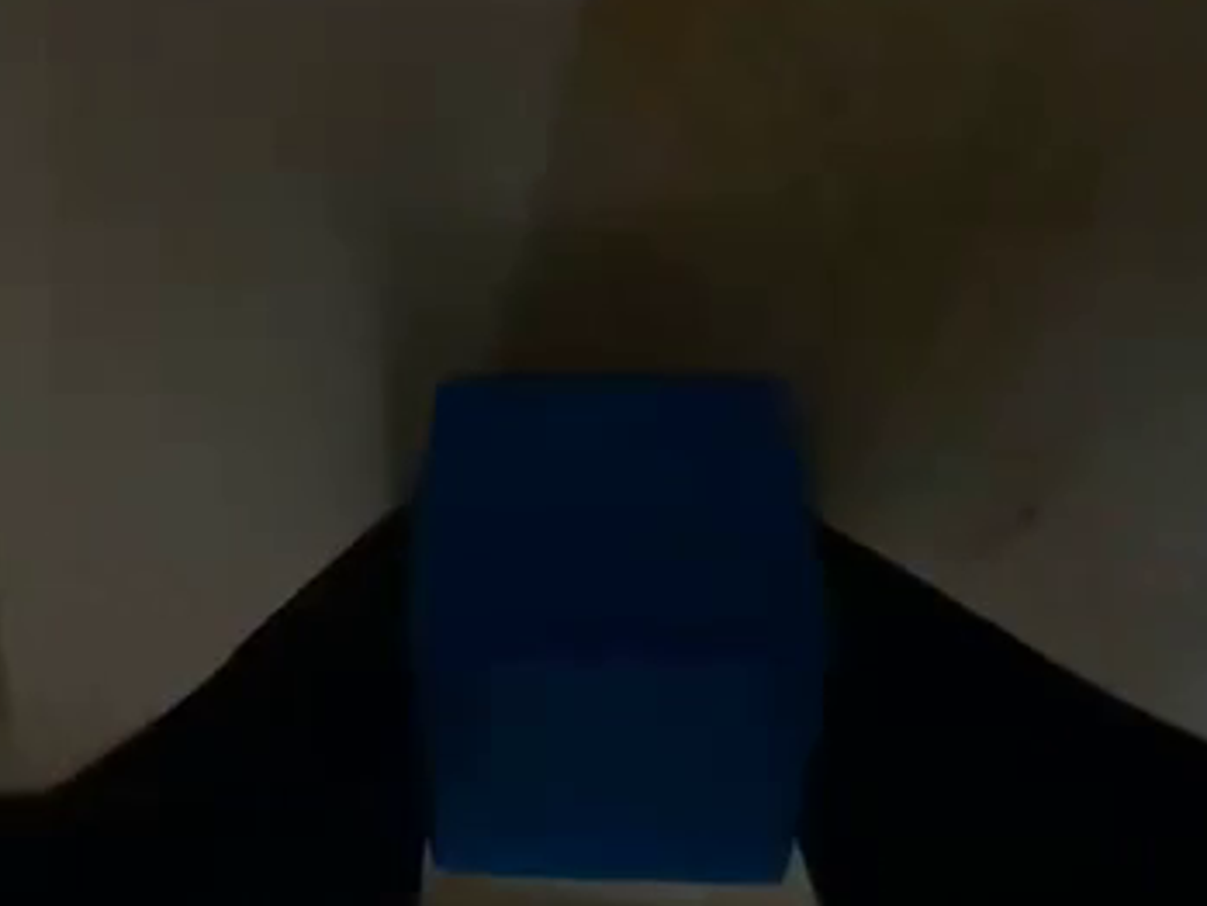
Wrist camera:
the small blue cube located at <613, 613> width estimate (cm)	2.9
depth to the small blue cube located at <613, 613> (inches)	3.1
